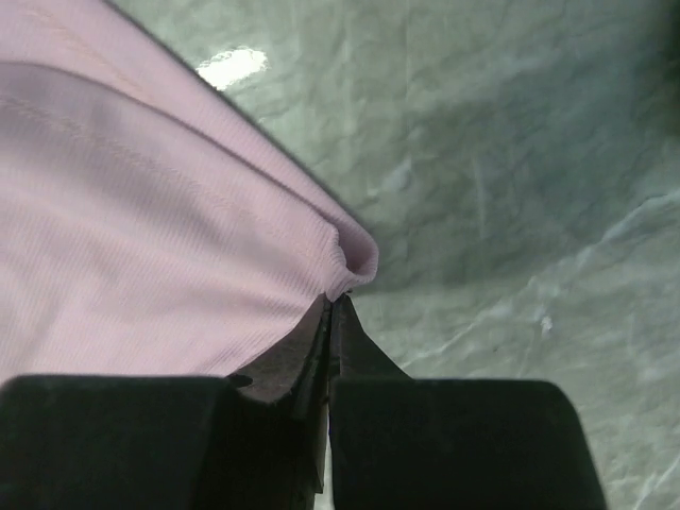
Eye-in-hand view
Say the depth of pixel (634, 74). (in inches) Leave out the unit.
Answer:
4.7
distance from camera to pixel (287, 336) in inches? Leave out the unit.
Answer:
4.1
what is distance of pixel (530, 286) to the camera
(in inches) Leave out the unit.
Answer:
6.0
Pixel (515, 353) is how far from the camera in inches? Leave out the unit.
Answer:
6.6
what depth is pixel (89, 140) at
(in inches) Leave out the unit.
Answer:
5.3
Quick one: depth of pixel (627, 50) in inches? Leave out the unit.
Answer:
4.6
